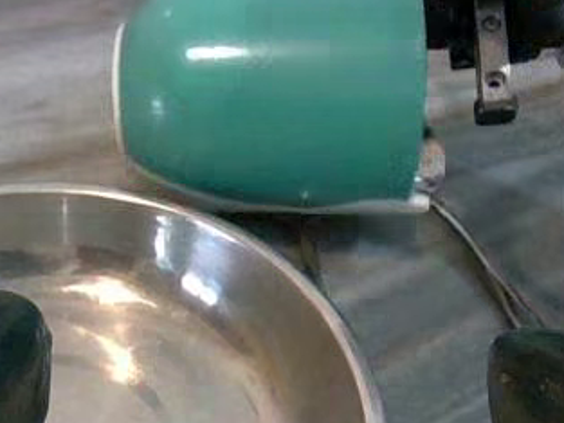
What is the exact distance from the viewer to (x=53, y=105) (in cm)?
32.2

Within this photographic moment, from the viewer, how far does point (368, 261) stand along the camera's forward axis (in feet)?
0.886

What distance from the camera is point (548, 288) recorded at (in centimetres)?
27.6

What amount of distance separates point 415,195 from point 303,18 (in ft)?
0.235

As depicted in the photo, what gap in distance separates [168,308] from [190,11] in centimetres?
9.3

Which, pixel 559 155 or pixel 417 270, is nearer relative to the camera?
pixel 417 270

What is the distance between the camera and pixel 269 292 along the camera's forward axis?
214mm

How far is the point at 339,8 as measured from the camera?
235 millimetres

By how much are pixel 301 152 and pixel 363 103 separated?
0.078 ft

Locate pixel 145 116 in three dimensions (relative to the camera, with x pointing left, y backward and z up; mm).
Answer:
(43, -229, 29)

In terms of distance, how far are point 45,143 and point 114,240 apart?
0.093m

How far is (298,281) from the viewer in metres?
0.211

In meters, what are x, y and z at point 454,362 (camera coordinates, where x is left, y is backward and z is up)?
(-0.056, -0.237, -0.049)

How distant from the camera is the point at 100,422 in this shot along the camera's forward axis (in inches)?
7.53

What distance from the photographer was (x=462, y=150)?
34.5cm

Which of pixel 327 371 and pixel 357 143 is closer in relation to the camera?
pixel 327 371

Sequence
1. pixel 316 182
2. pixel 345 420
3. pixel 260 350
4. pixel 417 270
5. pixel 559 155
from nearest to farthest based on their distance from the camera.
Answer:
pixel 345 420 → pixel 260 350 → pixel 316 182 → pixel 417 270 → pixel 559 155

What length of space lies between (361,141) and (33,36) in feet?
0.698

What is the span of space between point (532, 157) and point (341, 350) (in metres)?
0.196

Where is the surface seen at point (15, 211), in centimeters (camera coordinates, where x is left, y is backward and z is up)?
(8.1, -21.6, 0.0)

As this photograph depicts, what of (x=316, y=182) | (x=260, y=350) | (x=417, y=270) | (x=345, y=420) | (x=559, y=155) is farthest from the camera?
(x=559, y=155)

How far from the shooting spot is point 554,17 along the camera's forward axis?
23.3cm

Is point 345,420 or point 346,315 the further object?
point 346,315
